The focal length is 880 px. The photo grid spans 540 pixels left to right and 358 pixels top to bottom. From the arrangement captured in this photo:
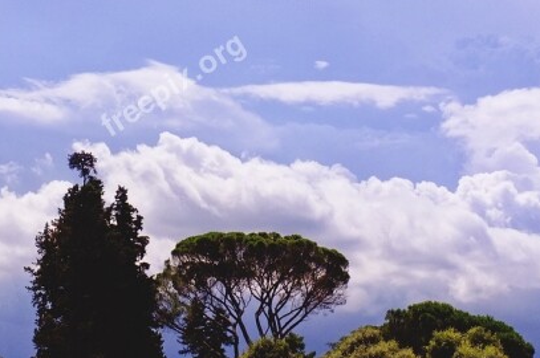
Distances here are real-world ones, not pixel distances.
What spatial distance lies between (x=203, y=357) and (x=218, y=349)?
1.21 meters

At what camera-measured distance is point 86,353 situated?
34.6 metres

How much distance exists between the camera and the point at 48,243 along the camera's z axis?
3780 cm

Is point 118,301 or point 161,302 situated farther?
point 161,302

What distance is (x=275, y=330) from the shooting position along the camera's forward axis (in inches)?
2282

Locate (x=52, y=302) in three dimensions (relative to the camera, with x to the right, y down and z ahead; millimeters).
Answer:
(-9103, 5191, 36405)

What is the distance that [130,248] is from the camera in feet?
119

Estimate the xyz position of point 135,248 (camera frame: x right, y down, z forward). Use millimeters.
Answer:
(-5641, 2928, 36705)

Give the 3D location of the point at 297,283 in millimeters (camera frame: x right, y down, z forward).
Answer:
(1800, 6867, 58656)

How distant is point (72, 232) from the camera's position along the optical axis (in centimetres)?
3592

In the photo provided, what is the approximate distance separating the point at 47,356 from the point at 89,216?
5.88 metres

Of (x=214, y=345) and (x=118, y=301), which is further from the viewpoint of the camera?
(x=214, y=345)

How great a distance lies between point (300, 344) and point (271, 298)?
16.1m

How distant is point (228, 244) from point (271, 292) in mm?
4281

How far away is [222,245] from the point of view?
57.8 m

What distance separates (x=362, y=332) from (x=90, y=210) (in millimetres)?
12069

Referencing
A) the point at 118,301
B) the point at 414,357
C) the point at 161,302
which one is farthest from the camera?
the point at 161,302

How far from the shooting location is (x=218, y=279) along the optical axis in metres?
58.1

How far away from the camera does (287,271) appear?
5834 cm

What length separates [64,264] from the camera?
117ft

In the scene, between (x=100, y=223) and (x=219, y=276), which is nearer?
(x=100, y=223)

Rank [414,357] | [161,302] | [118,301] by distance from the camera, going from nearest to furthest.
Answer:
[414,357] → [118,301] → [161,302]

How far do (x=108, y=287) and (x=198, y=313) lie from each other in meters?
22.5
